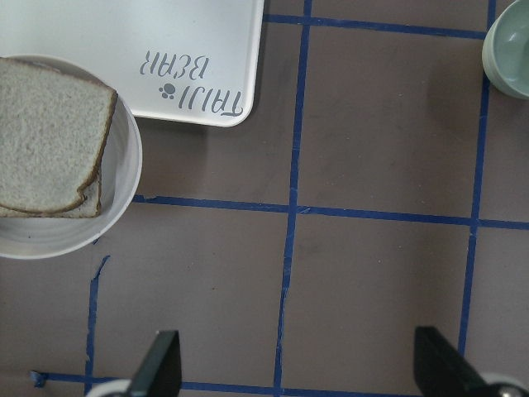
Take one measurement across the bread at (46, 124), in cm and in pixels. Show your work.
Actual span ≈ 13.0 cm
Edge pixels: (25, 212), (60, 72)
Span in pixels = sqrt((60 - 25)^2 + (212 - 72)^2) = 144 px
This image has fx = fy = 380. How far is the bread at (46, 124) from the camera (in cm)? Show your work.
Distance = focal length * actual span / span in pixels = 380 * 13.0 / 144 = 34.3 cm
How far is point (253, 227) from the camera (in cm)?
49.3
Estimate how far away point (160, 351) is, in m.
0.127
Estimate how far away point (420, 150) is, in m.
0.494
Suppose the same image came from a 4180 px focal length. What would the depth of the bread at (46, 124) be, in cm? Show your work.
Distance = focal length * actual span / span in pixels = 4180 * 13.0 / 144 = 377.4 cm
